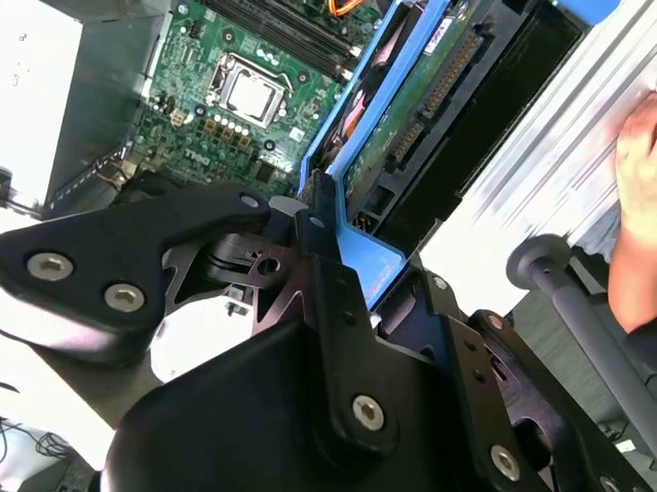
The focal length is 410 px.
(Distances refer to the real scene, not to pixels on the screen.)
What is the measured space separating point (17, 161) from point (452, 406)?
31.9 cm

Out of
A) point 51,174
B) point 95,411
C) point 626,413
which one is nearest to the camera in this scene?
point 95,411

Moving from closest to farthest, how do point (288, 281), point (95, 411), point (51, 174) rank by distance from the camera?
point (95, 411) → point (288, 281) → point (51, 174)

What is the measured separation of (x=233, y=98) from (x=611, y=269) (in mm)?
561

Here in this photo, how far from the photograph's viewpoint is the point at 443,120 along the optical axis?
0.121m

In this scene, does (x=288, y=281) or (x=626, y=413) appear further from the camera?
(x=626, y=413)

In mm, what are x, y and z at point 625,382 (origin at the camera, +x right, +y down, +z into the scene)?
(321, 150, 432)

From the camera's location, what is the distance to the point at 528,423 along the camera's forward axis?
9.9 centimetres

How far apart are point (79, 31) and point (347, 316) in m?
0.256

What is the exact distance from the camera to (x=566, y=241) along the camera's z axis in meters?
0.508

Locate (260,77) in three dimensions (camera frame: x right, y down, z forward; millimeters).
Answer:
(-63, -156, 379)

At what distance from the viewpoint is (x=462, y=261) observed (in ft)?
1.711

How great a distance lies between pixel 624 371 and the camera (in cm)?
43.3

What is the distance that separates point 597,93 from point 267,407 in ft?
1.620

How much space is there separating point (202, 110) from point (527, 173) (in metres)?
0.360

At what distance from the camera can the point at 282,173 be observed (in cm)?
43.4

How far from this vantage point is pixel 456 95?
118 mm

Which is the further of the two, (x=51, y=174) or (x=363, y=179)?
(x=51, y=174)

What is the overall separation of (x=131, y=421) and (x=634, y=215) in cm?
56.9

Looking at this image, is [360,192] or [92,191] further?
[92,191]

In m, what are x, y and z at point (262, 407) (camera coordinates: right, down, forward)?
(-0.010, 0.026, 0.064)

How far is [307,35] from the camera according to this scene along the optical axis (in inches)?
14.10

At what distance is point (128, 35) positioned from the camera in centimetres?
30.6
